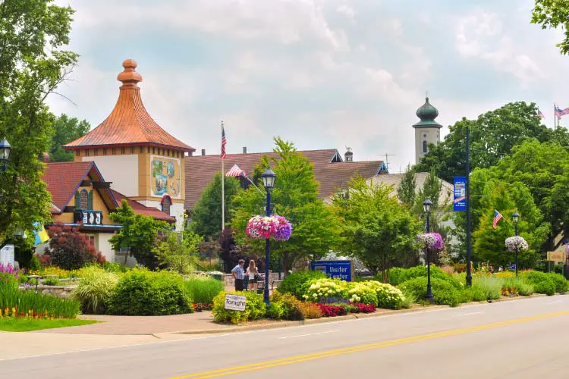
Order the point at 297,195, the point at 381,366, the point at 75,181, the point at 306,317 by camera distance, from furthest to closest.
1. the point at 75,181
2. the point at 297,195
3. the point at 306,317
4. the point at 381,366

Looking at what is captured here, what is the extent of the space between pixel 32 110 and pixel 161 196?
43101 millimetres

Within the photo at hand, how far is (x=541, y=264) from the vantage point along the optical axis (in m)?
69.1

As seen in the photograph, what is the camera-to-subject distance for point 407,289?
35625 millimetres

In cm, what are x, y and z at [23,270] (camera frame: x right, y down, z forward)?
(-1192, 373, 4019)

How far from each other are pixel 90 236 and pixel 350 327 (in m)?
36.3

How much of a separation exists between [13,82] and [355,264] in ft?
99.9

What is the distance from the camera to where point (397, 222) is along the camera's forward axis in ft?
127

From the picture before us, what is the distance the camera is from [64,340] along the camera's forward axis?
66.5 feet

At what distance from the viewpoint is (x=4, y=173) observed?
1221 inches

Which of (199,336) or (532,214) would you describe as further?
(532,214)

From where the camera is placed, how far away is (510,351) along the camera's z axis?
1808 cm

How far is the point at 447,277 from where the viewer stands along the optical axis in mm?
38688

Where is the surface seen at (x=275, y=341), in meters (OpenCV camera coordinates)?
(-0.22, 3.57, 20.61)

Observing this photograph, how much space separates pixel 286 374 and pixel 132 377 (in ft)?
8.22

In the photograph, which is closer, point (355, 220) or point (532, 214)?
point (355, 220)

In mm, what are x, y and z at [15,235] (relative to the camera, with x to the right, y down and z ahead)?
(-11137, 1901, 36375)

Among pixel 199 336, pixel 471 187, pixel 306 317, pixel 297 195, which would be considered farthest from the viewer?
pixel 471 187

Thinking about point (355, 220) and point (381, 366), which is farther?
point (355, 220)

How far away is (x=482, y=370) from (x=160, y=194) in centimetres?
6152

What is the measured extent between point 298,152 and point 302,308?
52.4ft

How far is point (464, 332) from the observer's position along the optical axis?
22.9 metres

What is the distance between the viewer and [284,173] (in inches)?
1591
